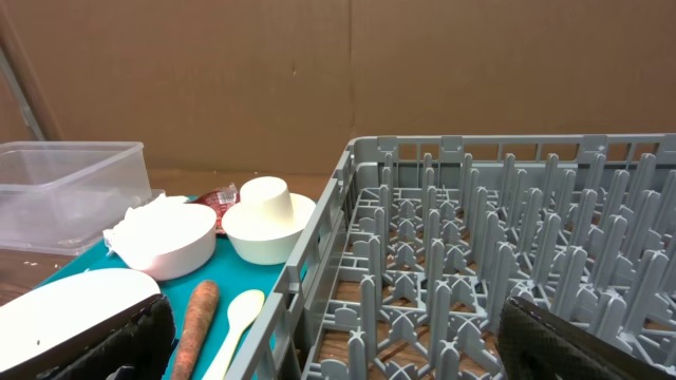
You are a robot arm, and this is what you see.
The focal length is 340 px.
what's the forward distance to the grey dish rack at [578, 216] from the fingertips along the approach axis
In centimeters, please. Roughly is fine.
27 cm.
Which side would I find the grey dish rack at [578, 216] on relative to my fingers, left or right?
Right.
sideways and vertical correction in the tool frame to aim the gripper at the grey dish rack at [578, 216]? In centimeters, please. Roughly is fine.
28 cm right, then 12 cm down.
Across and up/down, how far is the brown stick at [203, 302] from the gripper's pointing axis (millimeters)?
130 mm left, then 168 mm down.
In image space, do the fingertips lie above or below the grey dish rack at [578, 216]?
Below.
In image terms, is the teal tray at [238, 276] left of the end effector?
Yes.
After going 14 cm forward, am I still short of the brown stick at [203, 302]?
Yes.
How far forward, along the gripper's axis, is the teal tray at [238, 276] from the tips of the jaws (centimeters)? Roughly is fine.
25 cm.
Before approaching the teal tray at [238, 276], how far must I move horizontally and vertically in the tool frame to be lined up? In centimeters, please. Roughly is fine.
11 cm left, then 19 cm down.
